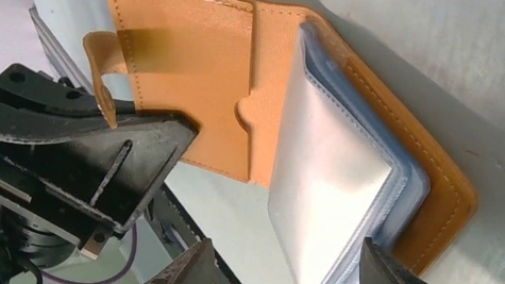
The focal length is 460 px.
**How far the fingers are from the card holder at 163,6 in centimeters?**
The card holder at 163,6 sits 9.6 cm from the gripper's fingertips.

